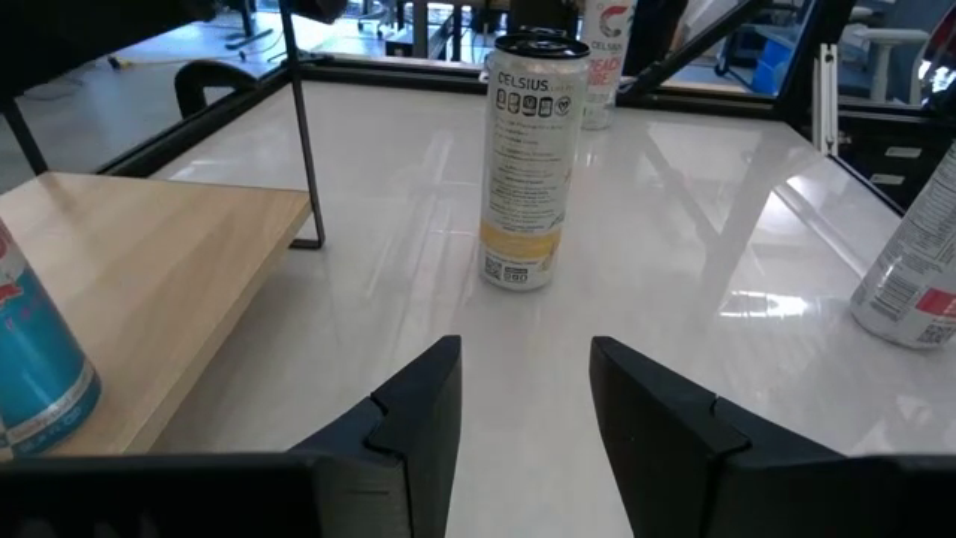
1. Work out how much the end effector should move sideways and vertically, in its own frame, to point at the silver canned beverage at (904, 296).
0.260 metres right, 0.063 metres down
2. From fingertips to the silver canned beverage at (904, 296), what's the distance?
0.327 metres
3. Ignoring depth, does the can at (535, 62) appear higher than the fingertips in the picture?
yes
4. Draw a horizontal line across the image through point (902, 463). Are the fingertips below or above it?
above
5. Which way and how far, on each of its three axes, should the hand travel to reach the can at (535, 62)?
0.017 metres right, 0.073 metres up, 0.174 metres forward
